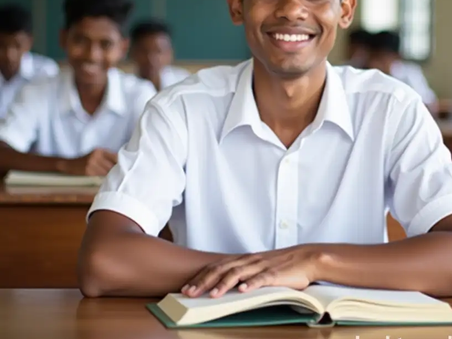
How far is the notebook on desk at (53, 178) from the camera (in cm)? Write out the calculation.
Endpoints: (4, 177), (101, 184)
Actual size ~ 26.7 cm
Size in the image = sqrt((101 - 4)**2 + (184 - 177)**2) = 97 px
Focal length ~ 1010 px
Distance = focal length * actual size / size in the image = 1010 * 26.7 / 97 = 278.0 cm
